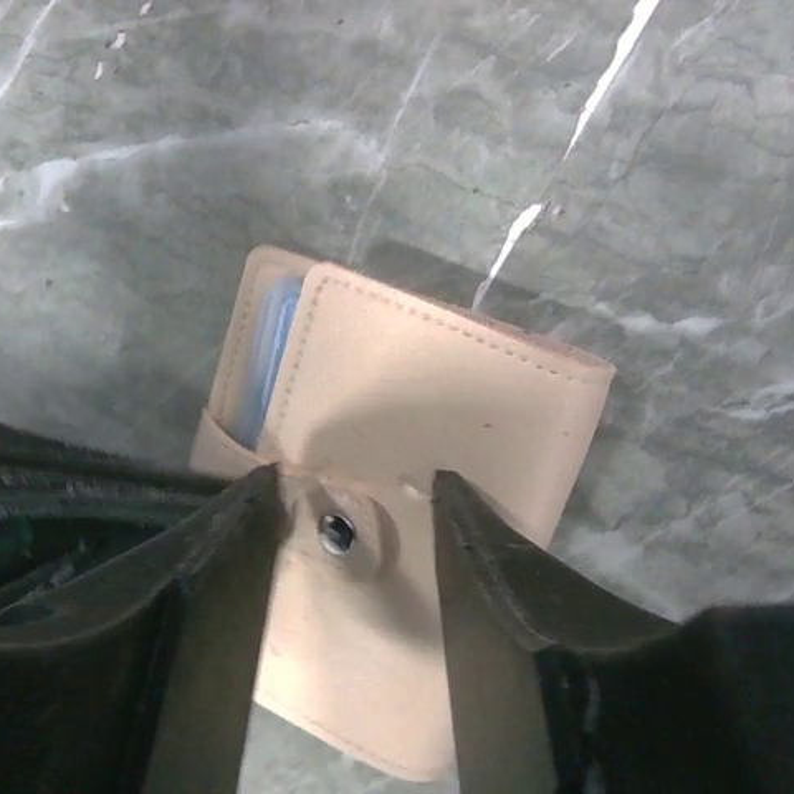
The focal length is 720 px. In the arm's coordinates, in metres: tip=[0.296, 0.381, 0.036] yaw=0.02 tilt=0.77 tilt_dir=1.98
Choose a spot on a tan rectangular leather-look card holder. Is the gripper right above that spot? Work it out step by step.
Tan rectangular leather-look card holder: at (422, 389)
Spot straight below the gripper: (360, 478)
Gap right in the picture: about 0.013 m
Gap up in the picture: about 0.021 m
Picture right, in the arm's axes = (cos(yaw), sin(yaw)) = (cos(0.02), sin(0.02)) = (1.000, 0.020)
Picture up, in the arm's axes = (-sin(yaw), cos(yaw)) = (-0.020, 1.000)
Move = gap right * picture right + gap up * picture up = 0.013 * (1.000, 0.020) + 0.021 * (-0.020, 1.000) = (0.013, 0.021) m
Target = tip + move = (0.296, 0.381) + (0.013, 0.021) = (0.309, 0.402) m
Length of the move = sqrt(0.013^2 + 0.021^2) = 0.025 m
Lined up (within 0.02 m)? 0.025 >= 0.02, so no
